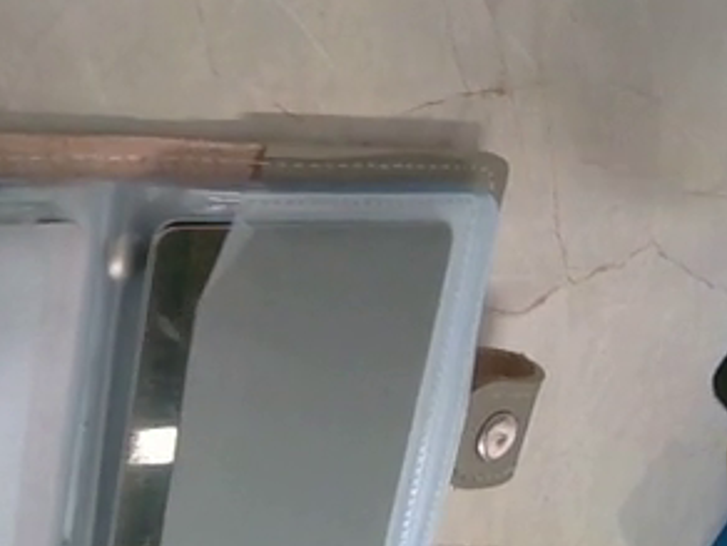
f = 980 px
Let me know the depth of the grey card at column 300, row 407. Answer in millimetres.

Its depth is about 150 mm.

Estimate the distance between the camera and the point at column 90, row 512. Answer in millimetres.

The point at column 90, row 512 sits about 129 mm away.

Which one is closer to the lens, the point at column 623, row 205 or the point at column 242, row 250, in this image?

That's the point at column 242, row 250.

